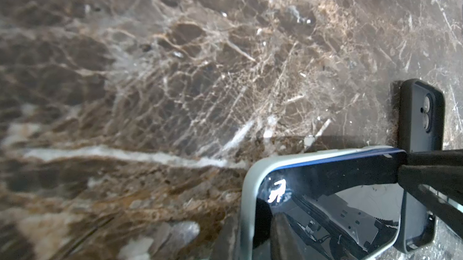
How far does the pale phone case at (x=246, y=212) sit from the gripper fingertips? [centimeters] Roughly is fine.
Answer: approx. 1cm
